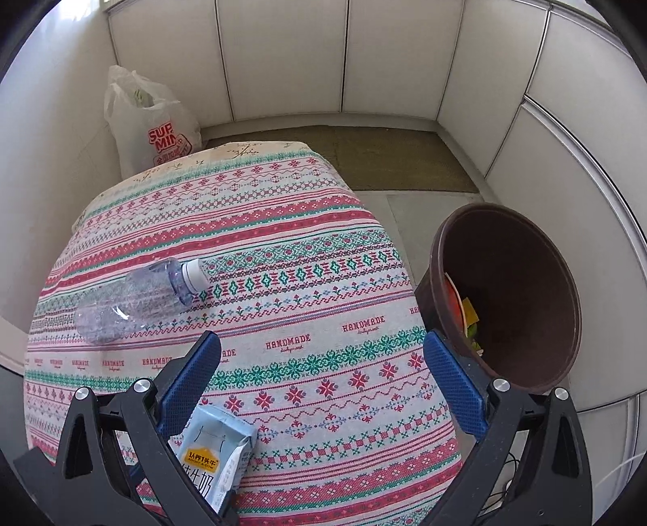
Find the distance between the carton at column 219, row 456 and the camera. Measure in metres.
In camera coordinates, the carton at column 219, row 456 has a depth of 0.140 metres.
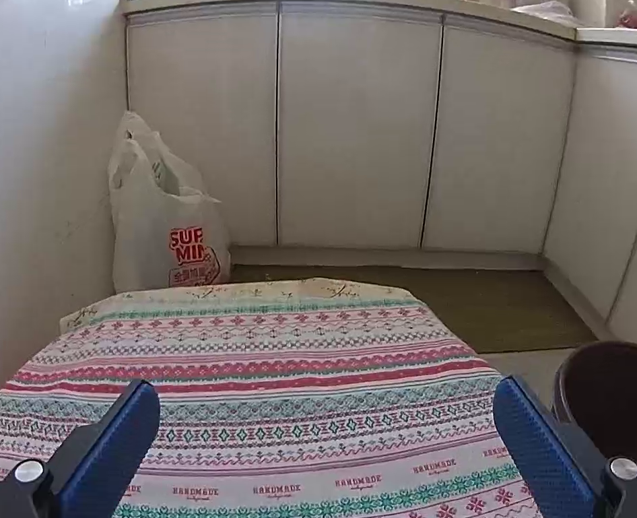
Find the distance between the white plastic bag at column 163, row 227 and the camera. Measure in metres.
In camera coordinates, the white plastic bag at column 163, row 227 has a depth of 0.875 metres.
